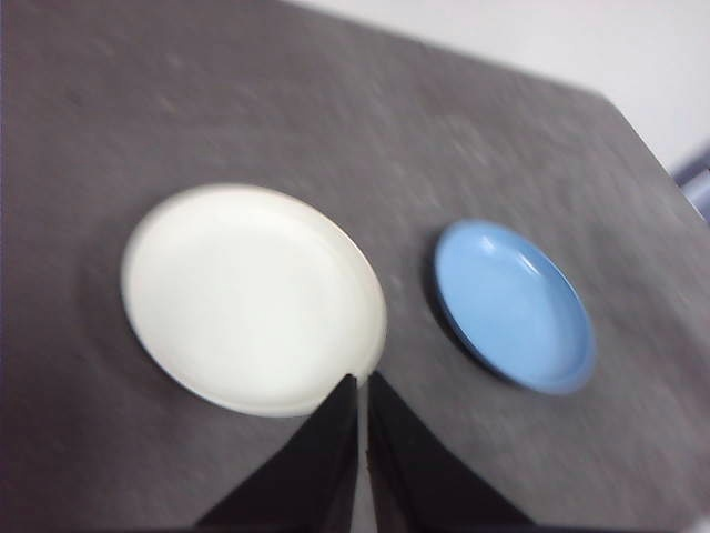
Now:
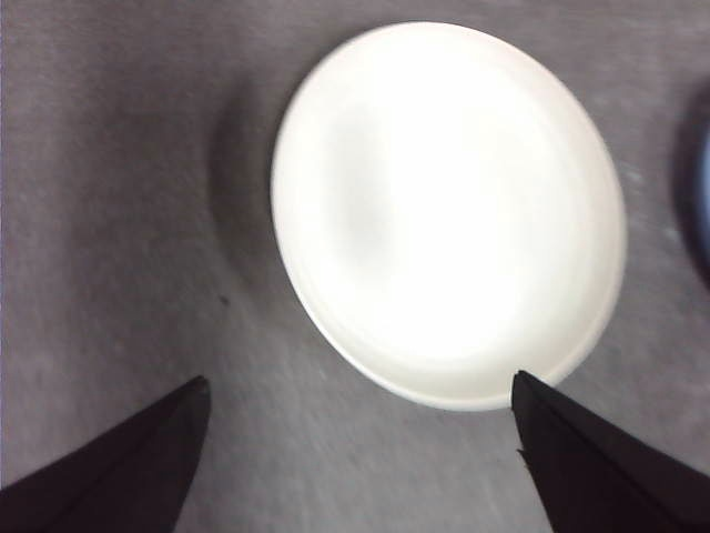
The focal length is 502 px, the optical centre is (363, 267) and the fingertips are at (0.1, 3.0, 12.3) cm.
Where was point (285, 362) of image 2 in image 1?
[127, 400]
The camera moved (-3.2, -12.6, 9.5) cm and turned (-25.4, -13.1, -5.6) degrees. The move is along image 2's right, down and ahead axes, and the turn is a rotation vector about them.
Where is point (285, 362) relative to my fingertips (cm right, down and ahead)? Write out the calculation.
Same point in image 1: (127, 400)
Lens distortion: small
Corrected for the turn = (127, 400) rotated by (25.4, 13.1, 5.6) degrees = (258, 155)
Disparity in y = 155 − 362 = -207 px
Pixels from centre = 155 − 267 = -112 px
Depth = (focal length × move down − pixels from centre × move ahead) ÷ disparity = (502 × (-12.6) − (-112) × 9.5) ÷ (-207) = (-6325.2 − (-1064)) ÷ (-207) = -5261.2 ÷ (-207) = 25.4 cm
Right of the camera = (x − centre x) × depth ÷ focal length = (285 − 363) × 25.4 ÷ 502 = -3.9 cm
Down from the camera = (y − centre y) × depth ÷ focal length = (362 − 267) × 25.4 ÷ 502 = 4.8 cm
From the fingertips = (right, down, depth) − fingertips = (-3.9, 4.8, 25.4) − (0.1, 3.0, 12.3) = (-4.0, 1.8, 13.1) cm
Would closing now pinch that exact spot? no
